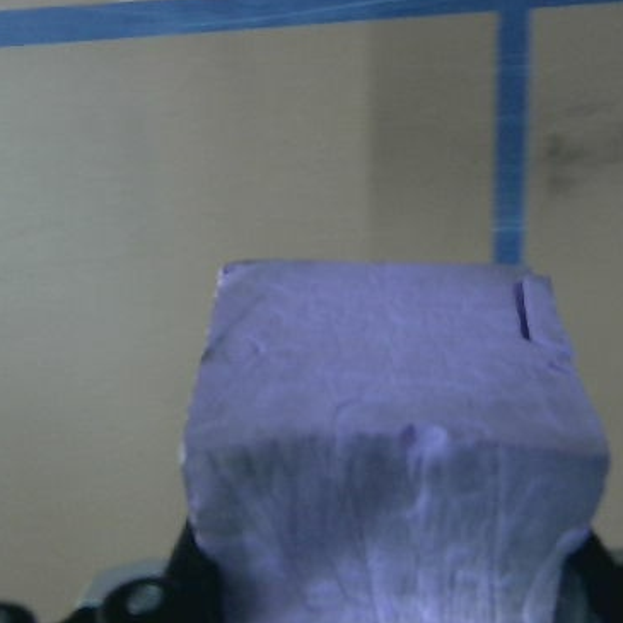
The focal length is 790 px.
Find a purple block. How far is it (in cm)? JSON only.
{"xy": [388, 403], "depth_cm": 11.1}
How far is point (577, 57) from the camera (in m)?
0.233
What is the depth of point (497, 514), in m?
0.107
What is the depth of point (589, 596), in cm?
10.6
